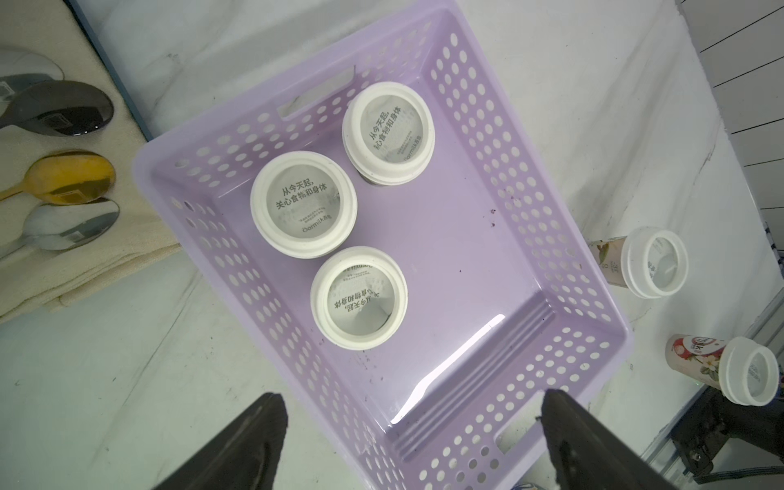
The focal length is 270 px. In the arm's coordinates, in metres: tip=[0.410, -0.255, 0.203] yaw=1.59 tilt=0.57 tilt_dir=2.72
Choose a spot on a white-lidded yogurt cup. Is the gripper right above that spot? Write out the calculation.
White-lidded yogurt cup: pixel (303, 194)
Going straight down, the gripper lands at: (364, 326)
Error right in the picture ≈ -0.042 m
Error up in the picture ≈ 0.087 m
Picture right, in the arm's axes = (cos(yaw), sin(yaw)) = (cos(1.59), sin(1.59)) = (-0.019, 1.000)
Picture up, in the arm's axes = (-sin(yaw), cos(yaw)) = (-1.000, -0.019)
Move = error right × picture right + error up × picture up = -0.042 × (-0.019, 1.000) + 0.087 × (-1.000, -0.019) = (-0.086, -0.044) m
Target = tip + move = (0.410, -0.255) + (-0.086, -0.044) = (0.324, -0.299) m
Length of the move = √((-0.086)² + (-0.044)²) = 0.097 m
Lined up (within 0.02 m)? 0.097 ≥ 0.02, so no
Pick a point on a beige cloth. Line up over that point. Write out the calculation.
Beige cloth: pixel (118, 250)
Going straight down, the gripper lands at: (364, 326)
Error right in the picture ≈ -0.168 m
Error up in the picture ≈ 0.051 m
Picture right, in the arm's axes = (cos(yaw), sin(yaw)) = (cos(1.59), sin(1.59)) = (-0.019, 1.000)
Picture up, in the arm's axes = (-sin(yaw), cos(yaw)) = (-1.000, -0.019)
Move = error right × picture right + error up × picture up = -0.168 × (-0.019, 1.000) + 0.051 × (-1.000, -0.019) = (-0.048, -0.169) m
Target = tip + move = (0.410, -0.255) + (-0.048, -0.169) = (0.362, -0.424) m
Length of the move = √((-0.048)² + (-0.169)²) = 0.176 m
Lined up before the move (within 0.02 m)? 0.176 ≥ 0.02, so no
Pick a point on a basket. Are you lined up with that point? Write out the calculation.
Basket: pixel (423, 407)
Going straight down, the gripper lands at: (364, 326)
Error right in the picture ≈ 0.072 m
Error up in the picture ≈ -0.099 m
Picture right, in the arm's axes = (cos(yaw), sin(yaw)) = (cos(1.59), sin(1.59)) = (-0.019, 1.000)
Picture up, in the arm's axes = (-sin(yaw), cos(yaw)) = (-1.000, -0.019)
Move = error right × picture right + error up × picture up = 0.072 × (-0.019, 1.000) + (-0.099) × (-1.000, -0.019) = (0.098, 0.074) m
Target = tip + move = (0.410, -0.255) + (0.098, 0.074) = (0.508, -0.181) m
Length of the move = √(0.098² + 0.074²) = 0.123 m
Lined up (within 0.02 m)? 0.123 ≥ 0.02, so no
